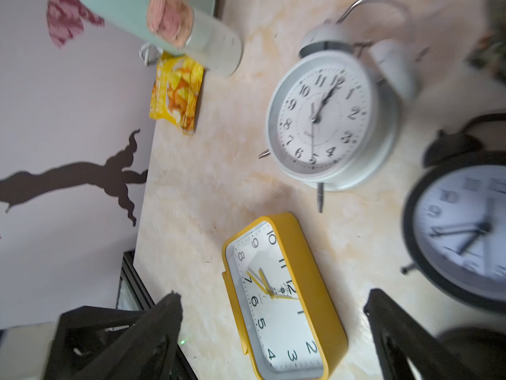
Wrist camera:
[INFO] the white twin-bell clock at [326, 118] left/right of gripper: right
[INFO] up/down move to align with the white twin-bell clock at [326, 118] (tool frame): up 5.4 cm
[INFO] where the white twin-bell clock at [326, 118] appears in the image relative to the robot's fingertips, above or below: above
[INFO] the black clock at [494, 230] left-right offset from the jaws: right 12.6 cm
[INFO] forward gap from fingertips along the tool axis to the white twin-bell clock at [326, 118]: 11.8 cm
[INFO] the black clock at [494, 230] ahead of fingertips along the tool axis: 3.7 cm
